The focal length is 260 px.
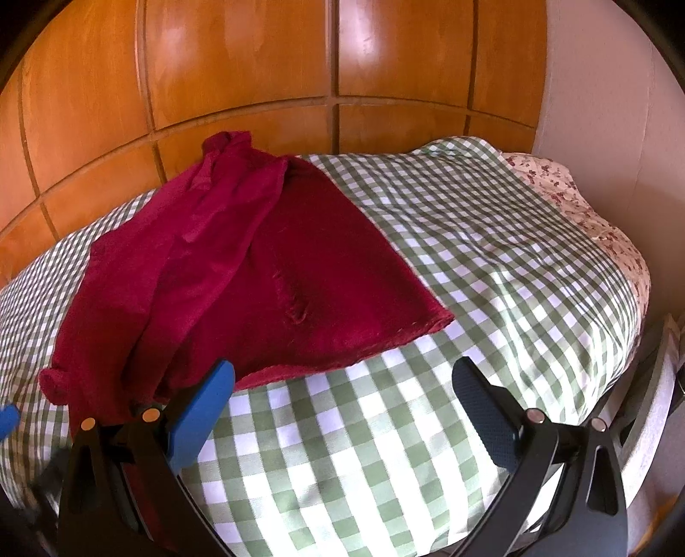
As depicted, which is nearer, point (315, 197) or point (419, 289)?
point (419, 289)

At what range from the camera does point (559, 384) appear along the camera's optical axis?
6.71 inches

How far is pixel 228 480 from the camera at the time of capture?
126mm

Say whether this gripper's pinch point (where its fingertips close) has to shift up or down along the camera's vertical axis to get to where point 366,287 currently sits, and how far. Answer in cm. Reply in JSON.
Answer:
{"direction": "up", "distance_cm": 3.6}

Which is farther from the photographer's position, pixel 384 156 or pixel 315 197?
pixel 384 156

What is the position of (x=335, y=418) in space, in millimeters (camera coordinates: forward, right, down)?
(161, -6, 88)

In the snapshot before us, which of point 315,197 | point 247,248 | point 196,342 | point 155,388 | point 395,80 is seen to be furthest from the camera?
point 395,80

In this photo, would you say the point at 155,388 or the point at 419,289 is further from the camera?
the point at 419,289

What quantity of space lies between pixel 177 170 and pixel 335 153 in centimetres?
36.4

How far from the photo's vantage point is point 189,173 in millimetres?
392

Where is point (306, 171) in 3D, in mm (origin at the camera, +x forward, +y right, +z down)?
(375, -57, -175)

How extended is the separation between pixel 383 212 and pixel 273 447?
304 millimetres

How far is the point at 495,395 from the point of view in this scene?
78mm

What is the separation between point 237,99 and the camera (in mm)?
398

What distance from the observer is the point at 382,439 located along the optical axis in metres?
0.151

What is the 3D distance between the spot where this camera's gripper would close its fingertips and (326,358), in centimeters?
6.1

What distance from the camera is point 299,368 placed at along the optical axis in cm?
17.2

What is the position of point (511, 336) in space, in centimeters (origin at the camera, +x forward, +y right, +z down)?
(20.4, 15.2, 4.5)

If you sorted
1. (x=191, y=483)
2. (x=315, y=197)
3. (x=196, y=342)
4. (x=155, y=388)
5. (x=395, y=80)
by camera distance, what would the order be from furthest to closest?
(x=395, y=80) → (x=315, y=197) → (x=196, y=342) → (x=155, y=388) → (x=191, y=483)

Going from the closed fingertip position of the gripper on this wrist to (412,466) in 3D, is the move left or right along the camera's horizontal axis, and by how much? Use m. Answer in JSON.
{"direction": "right", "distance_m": 0.043}

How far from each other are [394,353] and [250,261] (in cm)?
16.5

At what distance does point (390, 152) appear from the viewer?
59.7 centimetres

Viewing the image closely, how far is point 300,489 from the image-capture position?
0.128 m

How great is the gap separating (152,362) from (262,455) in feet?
0.366

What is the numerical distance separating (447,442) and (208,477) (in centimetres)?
16.3

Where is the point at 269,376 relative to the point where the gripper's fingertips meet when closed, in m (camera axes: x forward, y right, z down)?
(0.037, -0.051, 0.024)

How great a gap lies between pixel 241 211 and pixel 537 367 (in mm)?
379
